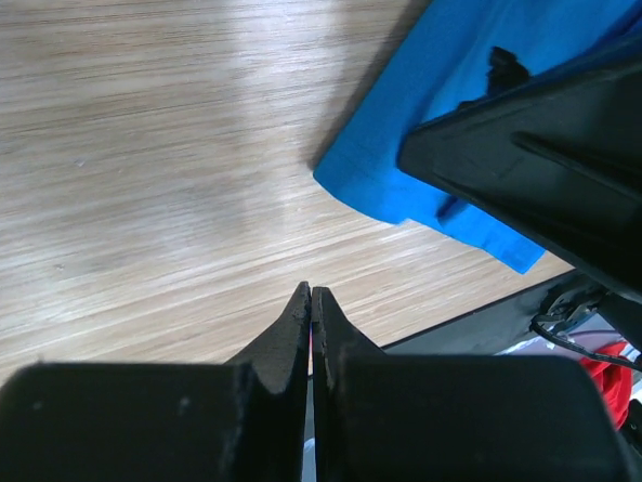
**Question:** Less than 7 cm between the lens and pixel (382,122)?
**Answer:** no

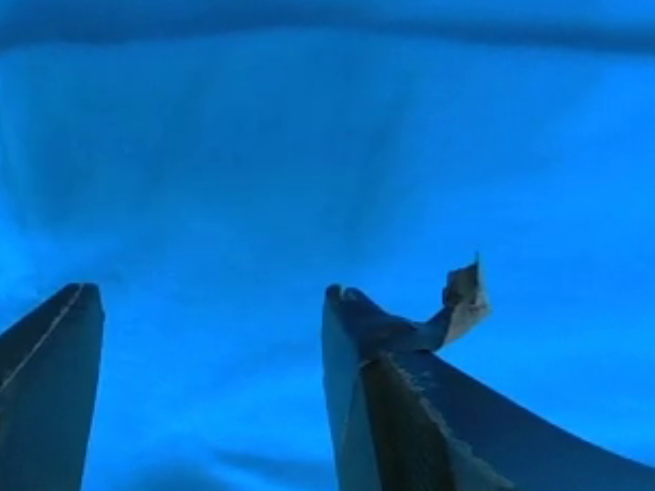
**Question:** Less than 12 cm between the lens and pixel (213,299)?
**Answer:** no

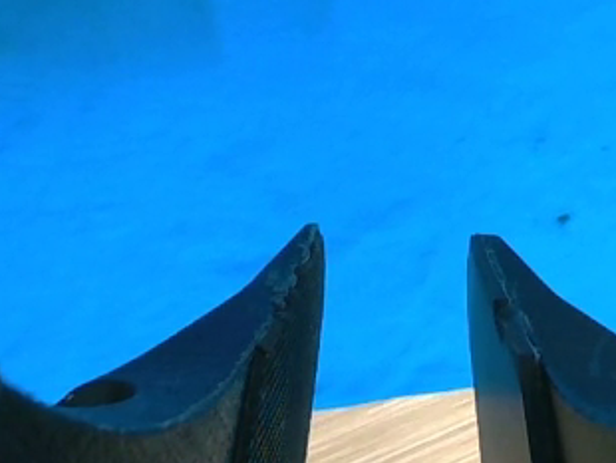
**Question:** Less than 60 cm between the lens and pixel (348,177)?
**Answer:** yes

